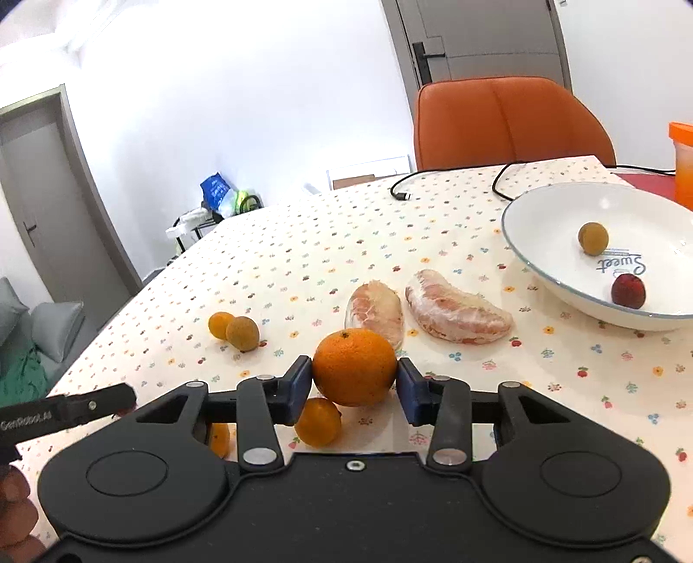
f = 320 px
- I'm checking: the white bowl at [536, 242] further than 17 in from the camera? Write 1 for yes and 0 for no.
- 0
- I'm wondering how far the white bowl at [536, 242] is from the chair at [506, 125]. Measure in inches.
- around 20.0 in
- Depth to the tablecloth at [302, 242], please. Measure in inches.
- around 15.2 in
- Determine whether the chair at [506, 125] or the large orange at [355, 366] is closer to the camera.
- the large orange
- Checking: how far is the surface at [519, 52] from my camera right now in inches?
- around 45.5 in
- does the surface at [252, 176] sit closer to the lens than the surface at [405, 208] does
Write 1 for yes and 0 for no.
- 0
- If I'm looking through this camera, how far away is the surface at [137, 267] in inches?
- around 95.5 in
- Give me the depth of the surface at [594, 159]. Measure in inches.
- around 15.9 in
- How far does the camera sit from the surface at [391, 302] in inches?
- around 8.8 in
